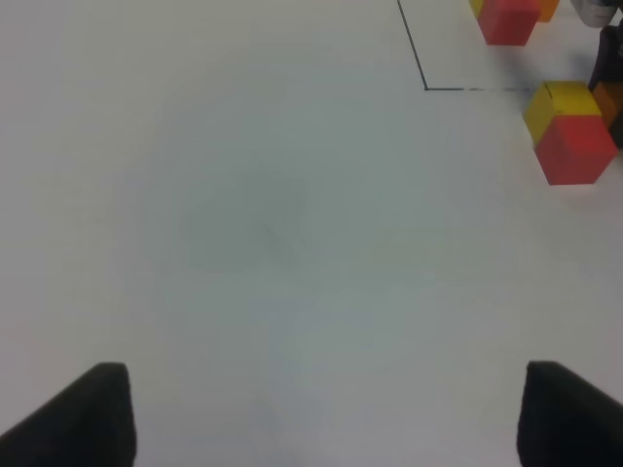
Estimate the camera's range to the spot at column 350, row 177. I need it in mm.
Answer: 457 millimetres.
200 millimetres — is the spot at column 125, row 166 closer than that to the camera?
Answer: No.
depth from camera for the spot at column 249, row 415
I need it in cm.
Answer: 34.6 centimetres.
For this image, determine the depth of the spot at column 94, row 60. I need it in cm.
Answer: 50.0 centimetres.
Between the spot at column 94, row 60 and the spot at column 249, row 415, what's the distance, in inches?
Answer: 13.0 inches.
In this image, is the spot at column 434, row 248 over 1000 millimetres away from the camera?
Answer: No.
